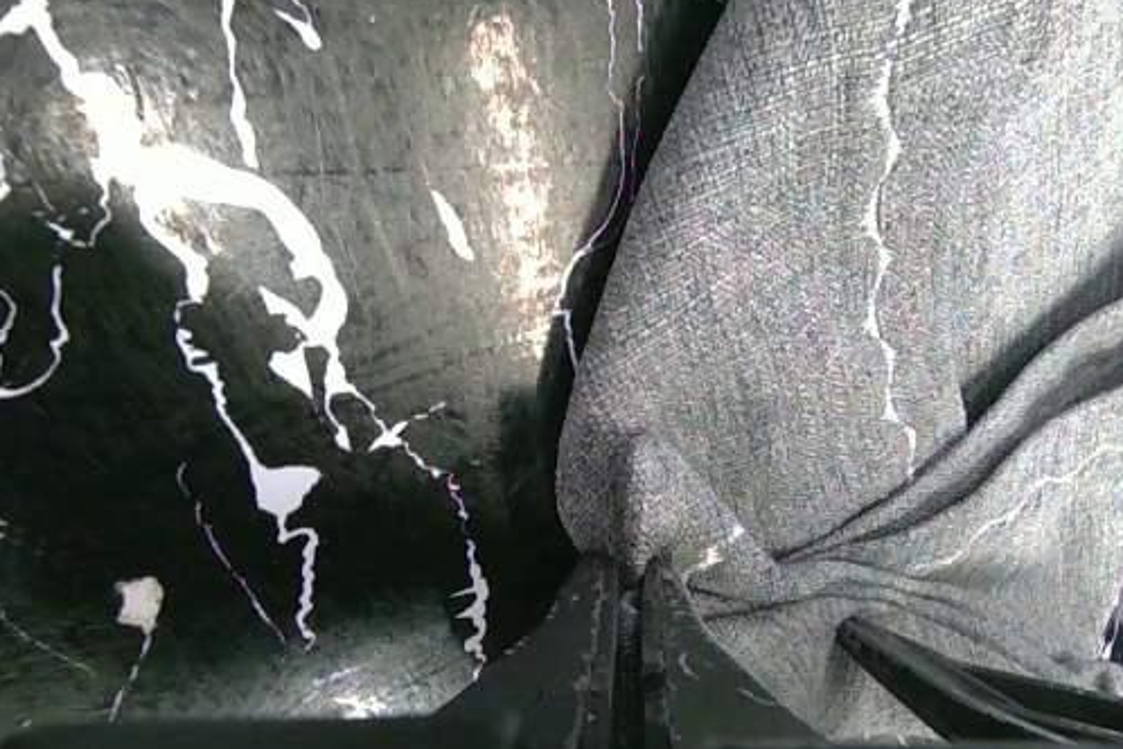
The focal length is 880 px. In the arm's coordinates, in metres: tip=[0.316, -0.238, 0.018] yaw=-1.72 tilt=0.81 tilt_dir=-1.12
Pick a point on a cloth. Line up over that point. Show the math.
Cloth: pixel (984, 197)
Going straight down, the gripper lands at: (637, 577)
Offset right in the image ≈ 0.098 m
Offset up in the image ≈ 0.054 m
Image right, in the arm's axes = (cos(yaw), sin(yaw)) = (cos(-1.72), sin(-1.72)) = (-0.149, -0.989)
Image up, in the arm's axes = (-sin(yaw), cos(yaw)) = (0.989, -0.149)
Move = offset right · image right + offset up · image up = 0.098 · (-0.149, -0.989) + 0.054 · (0.989, -0.149) = (0.039, -0.105) m
Target = tip + move = (0.316, -0.238) + (0.039, -0.105) = (0.355, -0.343) m
Length of the move = √(0.039² + (-0.105)²) = 0.112 m
Lined up already (within 0.02 m)? 0.112 ≥ 0.02, so no
